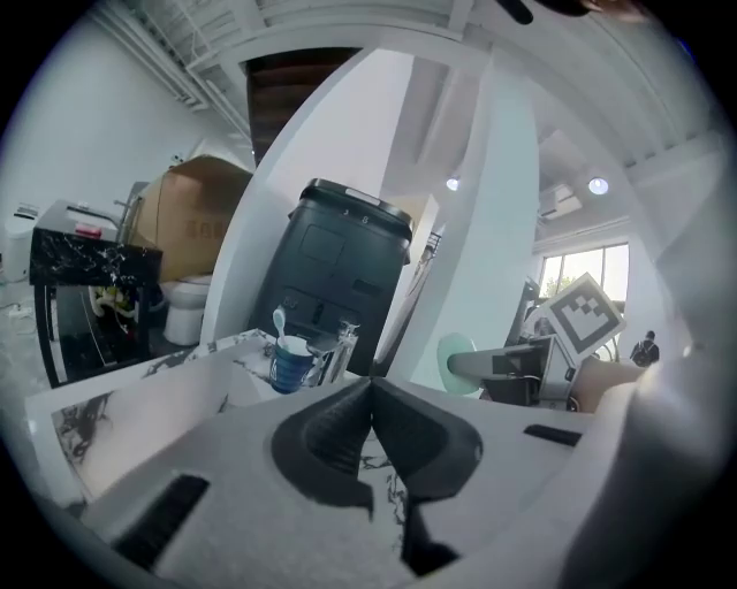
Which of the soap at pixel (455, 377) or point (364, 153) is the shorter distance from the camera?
soap at pixel (455, 377)

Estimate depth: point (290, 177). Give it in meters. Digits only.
0.759

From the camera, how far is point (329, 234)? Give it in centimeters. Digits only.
64.0

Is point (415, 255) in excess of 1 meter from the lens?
Yes

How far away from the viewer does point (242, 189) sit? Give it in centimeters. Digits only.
67.1

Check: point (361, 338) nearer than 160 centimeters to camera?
Yes

